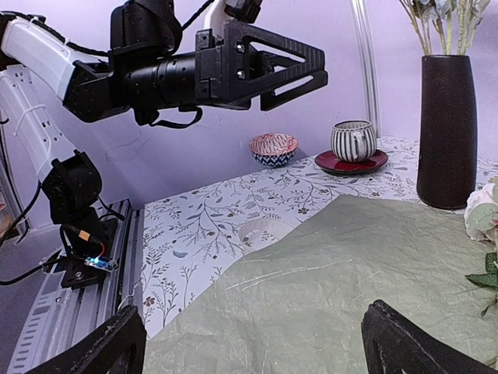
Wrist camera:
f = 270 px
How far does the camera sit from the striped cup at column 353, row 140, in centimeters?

48.9 centimeters

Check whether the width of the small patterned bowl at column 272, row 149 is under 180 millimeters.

yep

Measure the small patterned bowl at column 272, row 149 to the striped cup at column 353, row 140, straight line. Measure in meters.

0.200 meters

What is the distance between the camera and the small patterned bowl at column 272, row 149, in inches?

24.5 inches

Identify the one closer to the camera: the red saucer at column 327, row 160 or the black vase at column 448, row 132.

the black vase

